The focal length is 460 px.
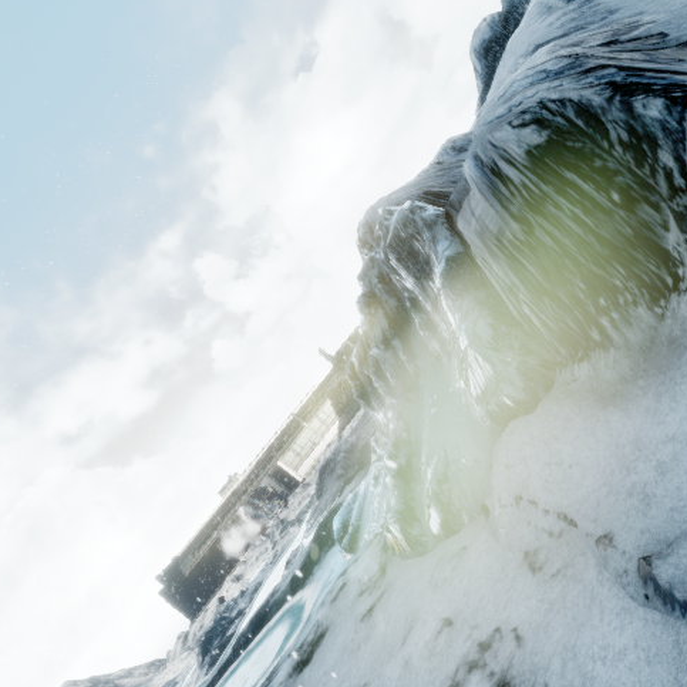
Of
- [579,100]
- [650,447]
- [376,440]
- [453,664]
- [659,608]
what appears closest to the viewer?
[659,608]

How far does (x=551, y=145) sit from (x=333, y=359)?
144 ft

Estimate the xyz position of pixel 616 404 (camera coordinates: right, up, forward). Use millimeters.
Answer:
(2835, -641, 4497)

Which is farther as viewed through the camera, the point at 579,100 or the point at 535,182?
the point at 535,182

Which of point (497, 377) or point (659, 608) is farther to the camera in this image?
point (497, 377)

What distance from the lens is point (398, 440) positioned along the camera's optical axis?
8389 millimetres

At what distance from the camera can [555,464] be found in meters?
4.91

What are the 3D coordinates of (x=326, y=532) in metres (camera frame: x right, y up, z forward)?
(-0.55, -6.51, 15.28)

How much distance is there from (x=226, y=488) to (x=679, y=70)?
151ft

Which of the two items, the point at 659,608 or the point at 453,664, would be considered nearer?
the point at 659,608

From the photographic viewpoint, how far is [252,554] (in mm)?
34304

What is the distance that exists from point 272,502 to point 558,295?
4656 cm

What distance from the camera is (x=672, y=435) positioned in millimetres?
3459

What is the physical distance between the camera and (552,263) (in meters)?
4.78

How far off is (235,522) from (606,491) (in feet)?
129

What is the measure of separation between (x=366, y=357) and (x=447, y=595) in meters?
5.07

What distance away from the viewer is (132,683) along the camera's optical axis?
102 feet

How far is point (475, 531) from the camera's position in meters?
6.32

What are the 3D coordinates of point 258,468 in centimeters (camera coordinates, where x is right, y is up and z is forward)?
(-769, -1158, 4167)

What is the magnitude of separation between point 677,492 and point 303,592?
13.6 meters

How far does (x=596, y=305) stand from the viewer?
179 inches

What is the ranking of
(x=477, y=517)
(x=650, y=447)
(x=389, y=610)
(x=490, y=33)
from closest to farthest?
(x=650, y=447), (x=477, y=517), (x=389, y=610), (x=490, y=33)

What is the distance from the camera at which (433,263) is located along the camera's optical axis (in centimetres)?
710
